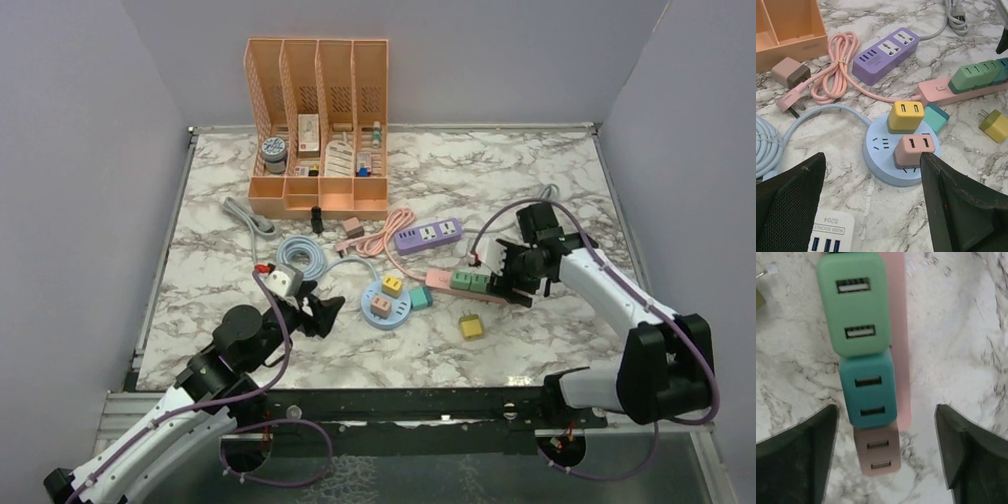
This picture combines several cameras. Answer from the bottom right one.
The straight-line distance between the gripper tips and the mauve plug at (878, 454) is 3.0 cm.
